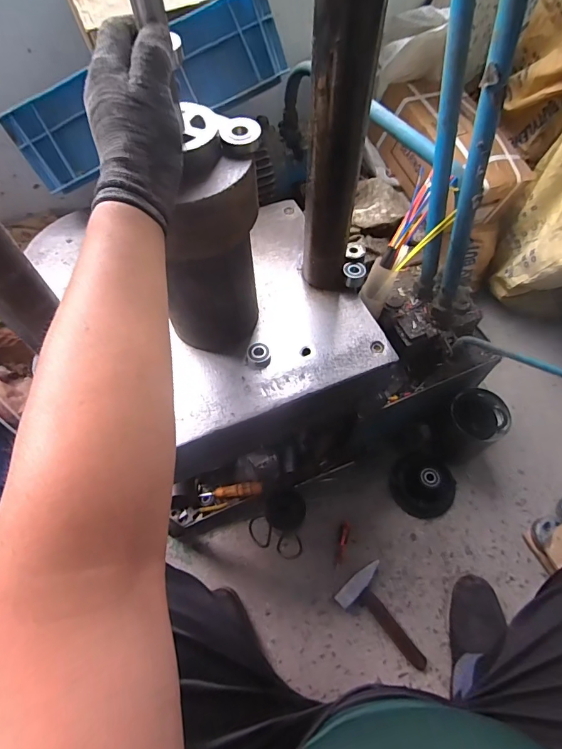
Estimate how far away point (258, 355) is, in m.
0.560
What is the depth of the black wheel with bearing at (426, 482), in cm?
89.6
